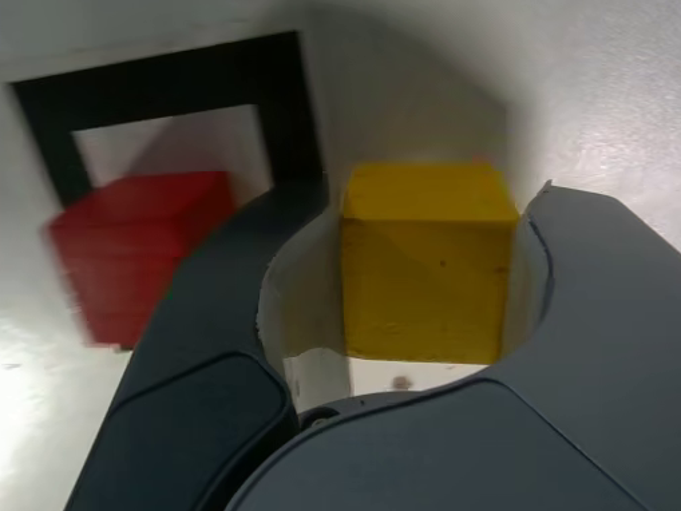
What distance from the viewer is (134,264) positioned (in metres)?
0.141

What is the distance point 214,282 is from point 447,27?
0.321 feet

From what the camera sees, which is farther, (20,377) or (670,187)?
(20,377)

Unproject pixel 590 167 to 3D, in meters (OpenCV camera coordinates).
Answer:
(0.073, -0.026, 0.152)

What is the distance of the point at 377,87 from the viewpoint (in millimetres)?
149

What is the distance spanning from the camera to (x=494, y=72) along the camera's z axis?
143 millimetres

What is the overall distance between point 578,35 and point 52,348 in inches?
8.63

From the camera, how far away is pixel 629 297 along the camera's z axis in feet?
0.238

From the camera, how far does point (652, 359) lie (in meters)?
0.064

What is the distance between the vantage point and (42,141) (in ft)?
0.561

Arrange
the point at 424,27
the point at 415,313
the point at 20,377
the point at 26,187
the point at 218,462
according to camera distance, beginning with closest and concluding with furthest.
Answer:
the point at 218,462
the point at 415,313
the point at 424,27
the point at 26,187
the point at 20,377

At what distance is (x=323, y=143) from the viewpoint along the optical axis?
0.521 feet

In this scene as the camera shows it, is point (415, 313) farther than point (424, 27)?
No

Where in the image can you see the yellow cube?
(428, 262)

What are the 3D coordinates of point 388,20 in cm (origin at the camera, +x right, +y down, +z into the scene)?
(1.3, -6.4, 14.1)

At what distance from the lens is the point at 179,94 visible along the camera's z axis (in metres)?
0.158

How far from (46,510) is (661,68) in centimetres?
32.0

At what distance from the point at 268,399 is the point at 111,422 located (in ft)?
0.068
